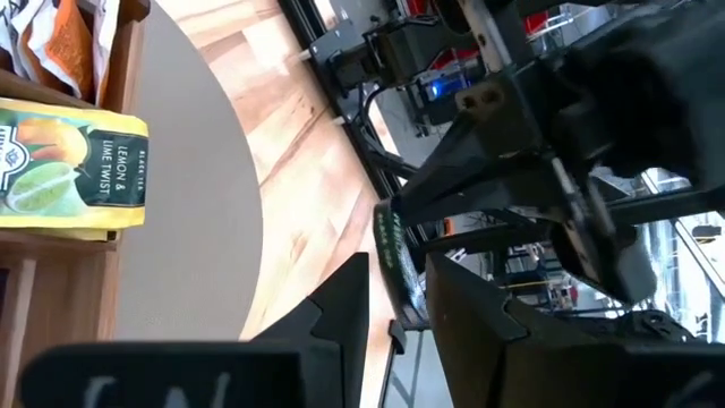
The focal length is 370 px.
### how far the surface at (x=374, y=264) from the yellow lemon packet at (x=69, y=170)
Approximately 444 millimeters.

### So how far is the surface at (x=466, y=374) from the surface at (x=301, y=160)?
Approximately 411 millimeters.

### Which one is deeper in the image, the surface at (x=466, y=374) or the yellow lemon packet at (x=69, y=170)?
The yellow lemon packet at (x=69, y=170).

